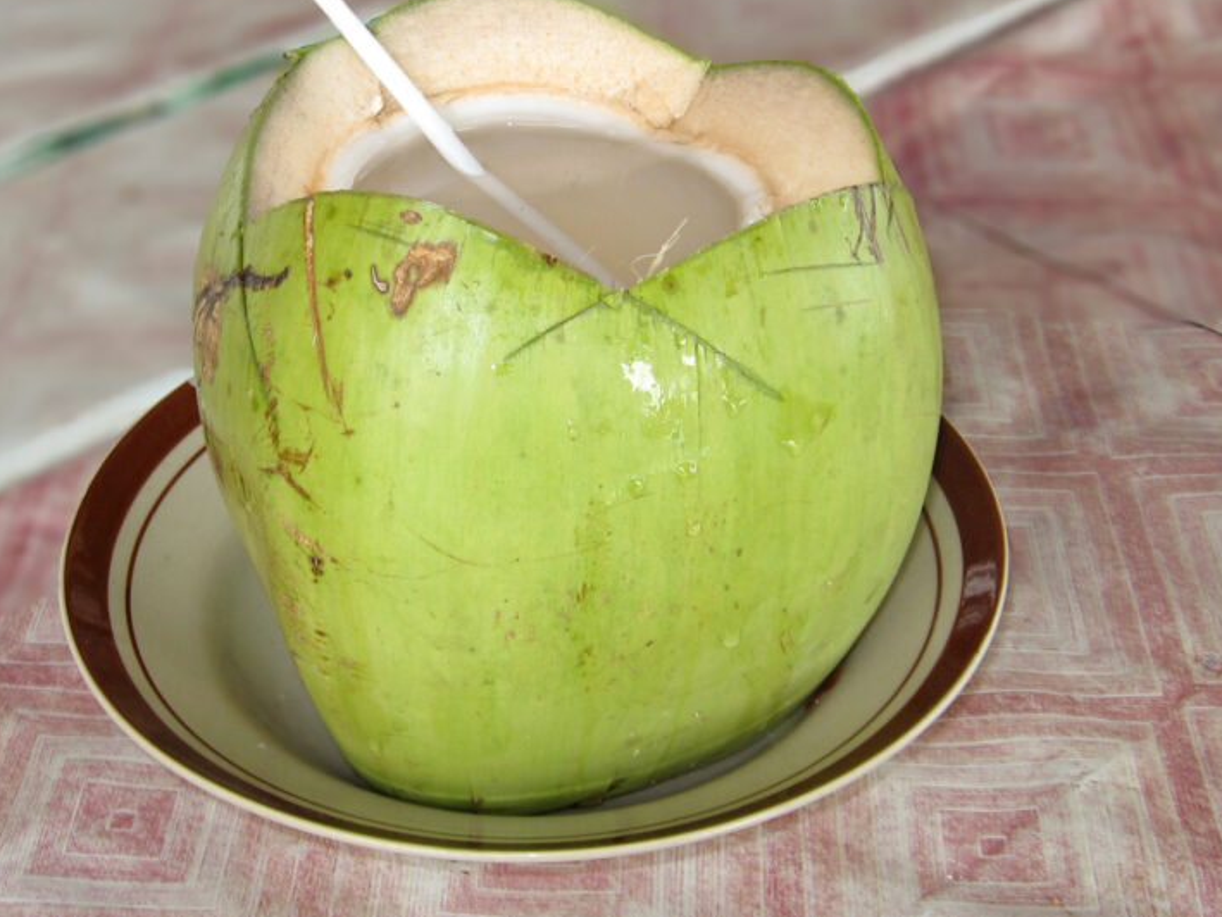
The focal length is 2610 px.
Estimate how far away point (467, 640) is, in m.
0.56
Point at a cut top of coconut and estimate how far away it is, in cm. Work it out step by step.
Position in the image: (566, 123)
Edge pixels: (269, 102), (878, 149)
Size in the image = √((878 - 269)² + (149 - 102)²) = 611 px
True size ≈ 14.5 cm
Distance from the camera = focal length · true size / size in the image = 2610 · 14.5 / 611 = 61.9 cm
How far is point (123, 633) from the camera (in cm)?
61.7
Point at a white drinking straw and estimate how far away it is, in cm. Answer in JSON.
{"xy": [340, 21], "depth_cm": 58.8}
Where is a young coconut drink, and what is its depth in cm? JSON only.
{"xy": [562, 409], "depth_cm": 53.6}
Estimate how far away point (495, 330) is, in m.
0.54
